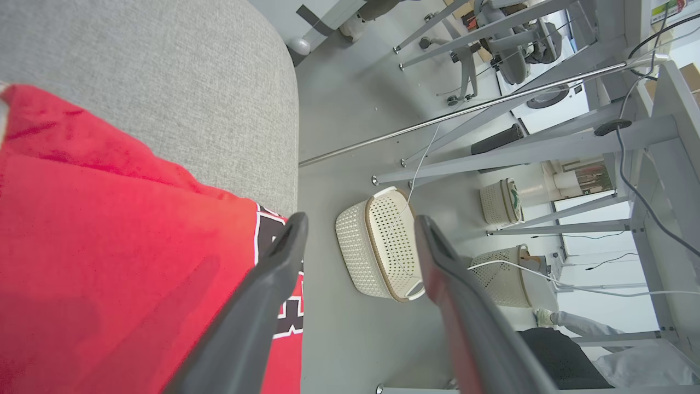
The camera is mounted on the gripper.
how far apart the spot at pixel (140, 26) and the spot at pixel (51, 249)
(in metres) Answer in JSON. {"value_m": 0.16}
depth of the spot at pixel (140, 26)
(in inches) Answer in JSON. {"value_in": 7}
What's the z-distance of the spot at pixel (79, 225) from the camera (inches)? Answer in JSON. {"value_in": 5}
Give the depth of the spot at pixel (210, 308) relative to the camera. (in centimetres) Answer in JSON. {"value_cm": 16}
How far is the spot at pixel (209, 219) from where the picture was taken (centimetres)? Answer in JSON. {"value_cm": 17}
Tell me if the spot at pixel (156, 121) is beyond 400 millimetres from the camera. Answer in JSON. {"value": false}
